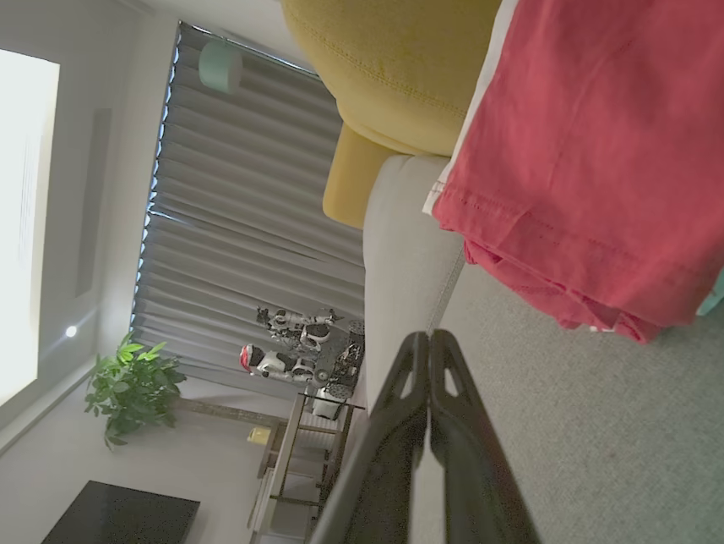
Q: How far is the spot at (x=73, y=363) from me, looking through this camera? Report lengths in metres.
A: Close to 3.992 metres.
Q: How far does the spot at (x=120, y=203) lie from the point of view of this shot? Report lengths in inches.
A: Looks like 152.2 inches.
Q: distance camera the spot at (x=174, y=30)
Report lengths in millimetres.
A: The camera is 3534 millimetres from the spot at (x=174, y=30).
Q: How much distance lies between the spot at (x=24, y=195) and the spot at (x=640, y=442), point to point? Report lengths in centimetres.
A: The distance is about 349.3 centimetres.
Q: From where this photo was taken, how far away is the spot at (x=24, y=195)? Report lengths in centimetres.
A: 284.6 centimetres from the camera.
